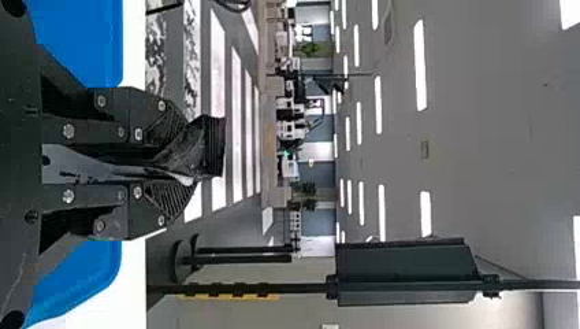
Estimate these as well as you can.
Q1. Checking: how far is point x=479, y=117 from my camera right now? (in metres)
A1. 2.78m

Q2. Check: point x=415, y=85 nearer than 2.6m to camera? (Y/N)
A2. N

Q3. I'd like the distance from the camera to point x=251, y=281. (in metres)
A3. 2.23m

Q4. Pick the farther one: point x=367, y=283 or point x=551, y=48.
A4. point x=551, y=48

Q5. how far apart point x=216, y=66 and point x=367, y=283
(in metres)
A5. 3.03m

